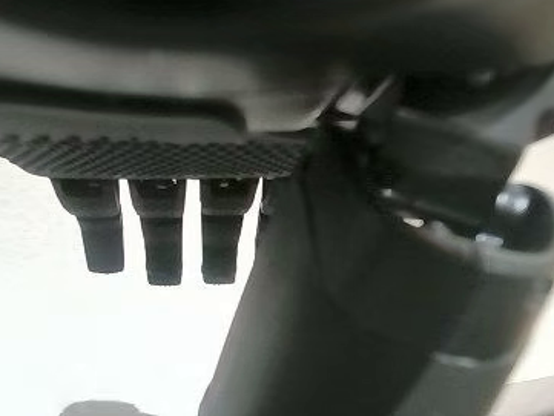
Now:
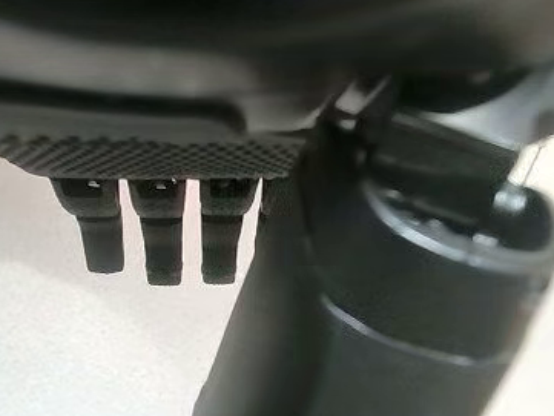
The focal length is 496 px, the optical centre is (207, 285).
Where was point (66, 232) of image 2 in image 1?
hidden
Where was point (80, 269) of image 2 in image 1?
hidden
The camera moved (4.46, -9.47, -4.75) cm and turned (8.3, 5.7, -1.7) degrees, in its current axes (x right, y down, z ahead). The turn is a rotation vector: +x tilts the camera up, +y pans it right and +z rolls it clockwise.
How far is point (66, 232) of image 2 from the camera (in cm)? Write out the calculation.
Same point in image 1: hidden, so can't triangulate
Depth by eye ≈ 92.2 cm
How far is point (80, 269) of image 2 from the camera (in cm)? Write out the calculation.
Same point in image 1: hidden, so can't triangulate
Depth by eye ≈ 88.4 cm
